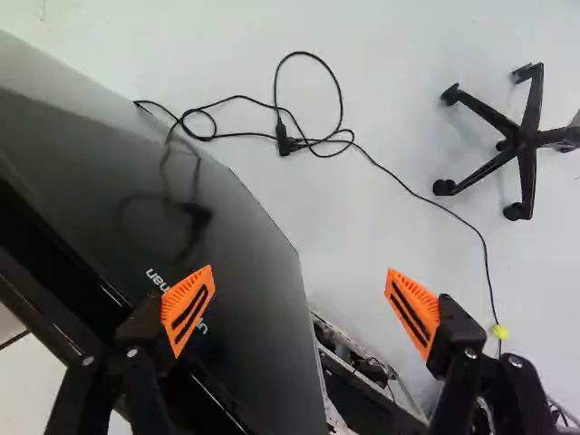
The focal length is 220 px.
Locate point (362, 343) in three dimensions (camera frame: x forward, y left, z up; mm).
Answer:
(1038, -309, -551)

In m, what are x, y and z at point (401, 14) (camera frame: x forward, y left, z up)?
(0.825, -0.407, 0.845)

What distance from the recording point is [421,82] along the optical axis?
874mm

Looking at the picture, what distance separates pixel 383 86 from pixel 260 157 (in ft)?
1.888

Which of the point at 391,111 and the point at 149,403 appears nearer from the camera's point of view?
the point at 149,403

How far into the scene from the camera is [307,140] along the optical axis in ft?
2.900

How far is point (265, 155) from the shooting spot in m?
0.884

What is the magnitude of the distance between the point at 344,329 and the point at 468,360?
102.1 cm

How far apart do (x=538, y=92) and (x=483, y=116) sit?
21.7 centimetres

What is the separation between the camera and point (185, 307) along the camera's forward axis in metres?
0.136

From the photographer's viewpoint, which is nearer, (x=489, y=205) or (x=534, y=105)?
(x=534, y=105)

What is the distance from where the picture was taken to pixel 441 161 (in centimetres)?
93.5

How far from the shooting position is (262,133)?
34.17 inches

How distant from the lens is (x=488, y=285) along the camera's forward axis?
3.450ft

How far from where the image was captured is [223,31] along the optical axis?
2.615 feet

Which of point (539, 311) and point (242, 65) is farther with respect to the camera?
point (539, 311)

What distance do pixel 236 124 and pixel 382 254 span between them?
0.835 m

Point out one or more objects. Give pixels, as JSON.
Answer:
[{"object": "black cable", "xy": [408, 188]}]
